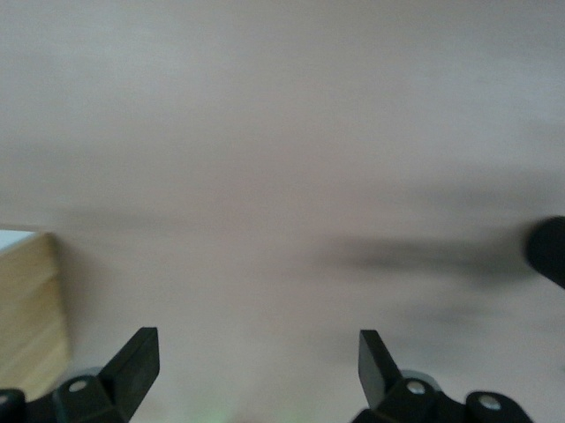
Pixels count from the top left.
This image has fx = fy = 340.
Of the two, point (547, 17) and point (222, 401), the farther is point (222, 401).
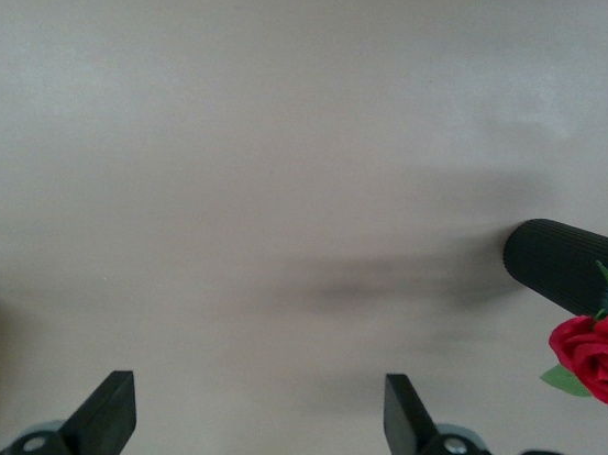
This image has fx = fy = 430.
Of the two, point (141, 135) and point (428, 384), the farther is point (428, 384).
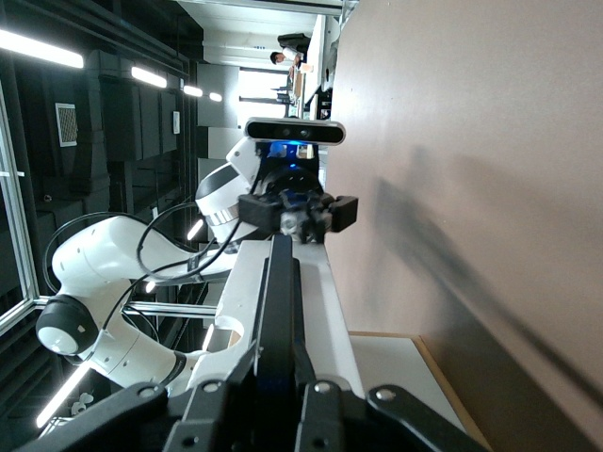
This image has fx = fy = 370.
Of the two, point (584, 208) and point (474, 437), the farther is point (474, 437).
